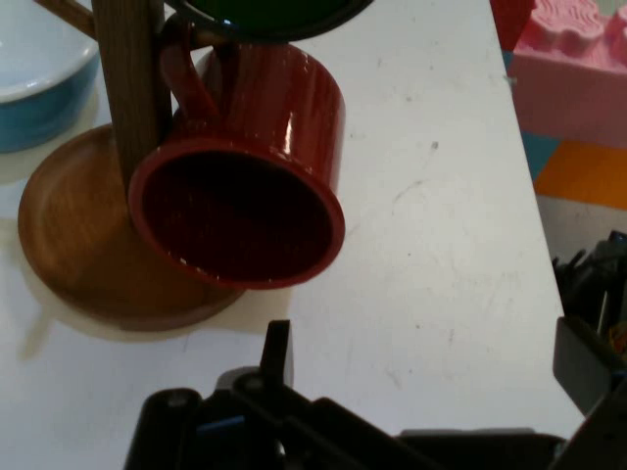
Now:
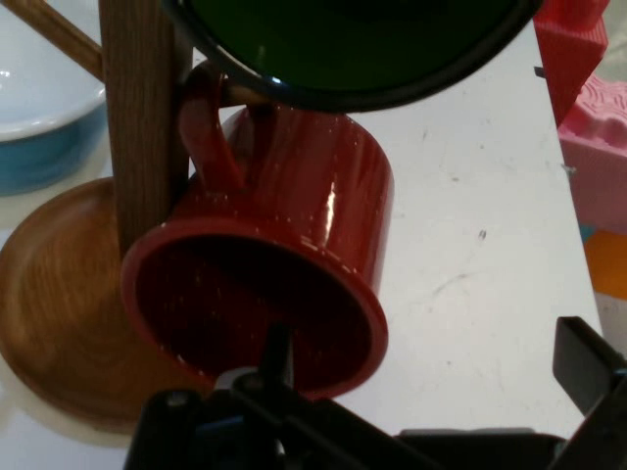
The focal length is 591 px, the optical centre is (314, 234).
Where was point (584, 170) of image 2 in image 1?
[540, 83]
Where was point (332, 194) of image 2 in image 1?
[291, 113]
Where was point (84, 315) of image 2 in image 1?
[100, 241]
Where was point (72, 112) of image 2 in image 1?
[65, 69]
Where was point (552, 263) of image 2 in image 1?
[495, 164]
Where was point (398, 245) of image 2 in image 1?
[361, 161]
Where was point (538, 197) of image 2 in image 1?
[483, 108]
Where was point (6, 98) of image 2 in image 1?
out of view
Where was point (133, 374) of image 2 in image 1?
[148, 283]
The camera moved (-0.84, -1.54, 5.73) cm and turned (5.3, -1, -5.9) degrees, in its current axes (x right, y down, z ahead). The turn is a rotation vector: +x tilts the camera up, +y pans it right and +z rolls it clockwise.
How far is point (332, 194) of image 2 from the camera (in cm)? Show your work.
Same point in image 1: (291, 113)
Lens distortion: small
With the camera's turn undone = (291, 113) rotated by (-5.3, 1, 5.9) degrees = (311, 168)
Parallax in y = 168 − 194 = -26 px
Pixels from centre = 168 − 234 = -66 px
Depth = (focal length × move down − pixels from centre × move ahead) ÷ parallax = (591 × (-1.54) − (-66) × 5.73) ÷ (-26) = (-910.14 − (-378.18)) ÷ (-26) = -531.96 ÷ (-26) = 20.5 cm
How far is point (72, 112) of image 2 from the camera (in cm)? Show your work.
Same point in image 1: (65, 69)
Lens distortion: small
With the camera's turn undone = (65, 69) rotated by (-5.3, 1, 5.9) degrees = (97, 104)
Parallax in x = 97 − 72 = 25 px
Pixels from centre = 97 − 314 = -217 px
Depth = (focal length × move right − pixels from centre × move ahead) ÷ parallax = (591 × (-0.84) − (-217) × 5.73) ÷ 25 = (-496.44 − (-1243.41)) ÷ 25 = 746.97 ÷ 25 = 29.9 cm
